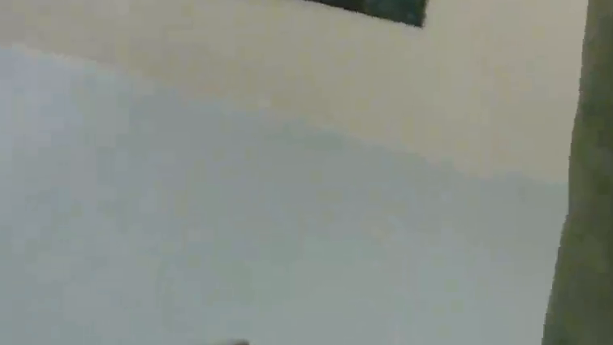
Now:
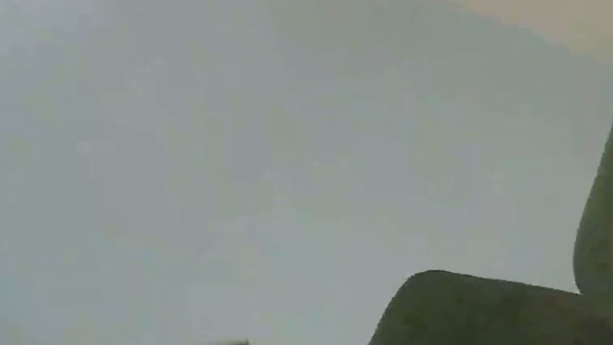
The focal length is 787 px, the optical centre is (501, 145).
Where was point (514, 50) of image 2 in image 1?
[444, 179]
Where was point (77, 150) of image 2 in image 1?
[29, 326]
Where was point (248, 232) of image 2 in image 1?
out of view
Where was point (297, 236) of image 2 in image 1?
out of view
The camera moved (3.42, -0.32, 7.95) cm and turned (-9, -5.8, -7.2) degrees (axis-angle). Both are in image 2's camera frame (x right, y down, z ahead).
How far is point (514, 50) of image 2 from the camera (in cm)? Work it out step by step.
In image 1: (444, 179)
Lens distortion: small
With the camera's turn undone = (444, 179) rotated by (9, 5.8, 7.2) degrees = (528, 53)
Parallax in x = 528 − 514 = 14 px
Pixels from centre = 528 − 501 = 27 px
Depth = (focal length × move right − pixels from centre × move ahead) ÷ parallax = (787 × 3.42 − 27 × 7.95) ÷ 14 = (2691.54 − 214.65) ÷ 14 = 2476.89 ÷ 14 = 176.9 cm
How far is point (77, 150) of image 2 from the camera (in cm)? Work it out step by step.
In image 1: (29, 326)
Lens distortion: too large to triangulate
Depth by eye ≈ 133.1 cm
